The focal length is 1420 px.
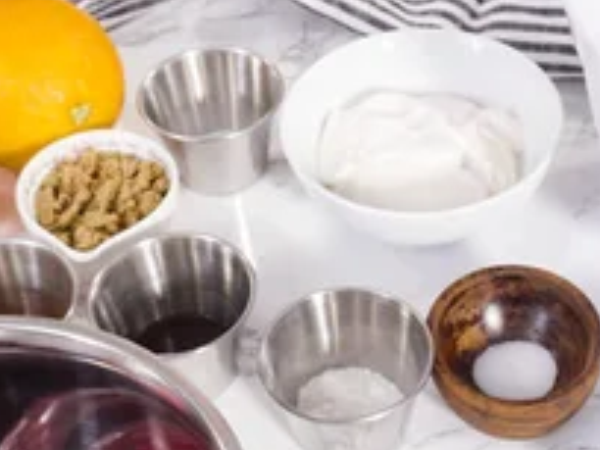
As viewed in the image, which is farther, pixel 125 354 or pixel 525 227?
pixel 525 227

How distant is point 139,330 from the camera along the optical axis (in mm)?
735

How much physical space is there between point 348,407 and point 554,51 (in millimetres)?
278

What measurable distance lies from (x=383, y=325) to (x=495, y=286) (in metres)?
0.06

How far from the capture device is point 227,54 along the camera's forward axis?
847mm

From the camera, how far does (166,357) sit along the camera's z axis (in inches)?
27.5

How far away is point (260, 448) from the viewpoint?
0.69m

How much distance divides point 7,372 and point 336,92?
10.5 inches

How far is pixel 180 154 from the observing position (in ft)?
2.65

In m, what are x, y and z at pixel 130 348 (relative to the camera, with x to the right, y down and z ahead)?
(-0.07, 0.05, 0.62)

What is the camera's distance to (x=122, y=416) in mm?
639

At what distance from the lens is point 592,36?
65 centimetres

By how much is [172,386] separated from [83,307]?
0.43 ft

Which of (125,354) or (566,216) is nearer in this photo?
(125,354)

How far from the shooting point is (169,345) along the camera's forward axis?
2.37 ft

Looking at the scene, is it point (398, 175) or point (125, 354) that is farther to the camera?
point (398, 175)

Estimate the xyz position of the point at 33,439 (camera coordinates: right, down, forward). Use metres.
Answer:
(-0.12, 0.10, 0.66)

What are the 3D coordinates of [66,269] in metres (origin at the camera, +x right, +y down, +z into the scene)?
(-0.12, 0.02, 0.73)

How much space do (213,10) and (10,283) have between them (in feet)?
0.91

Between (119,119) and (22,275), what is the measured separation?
153 mm

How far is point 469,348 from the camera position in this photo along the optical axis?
0.70m
